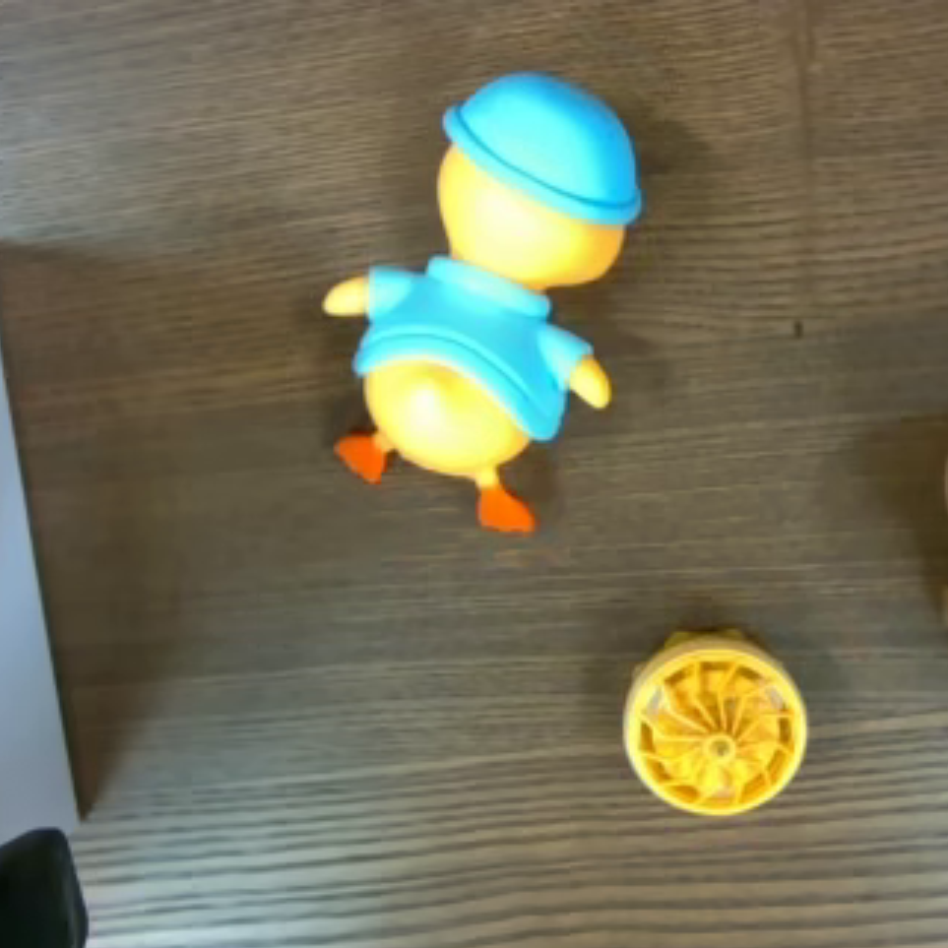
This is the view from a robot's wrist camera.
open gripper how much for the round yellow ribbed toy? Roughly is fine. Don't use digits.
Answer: Five centimetres
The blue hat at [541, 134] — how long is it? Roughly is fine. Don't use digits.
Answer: Four centimetres
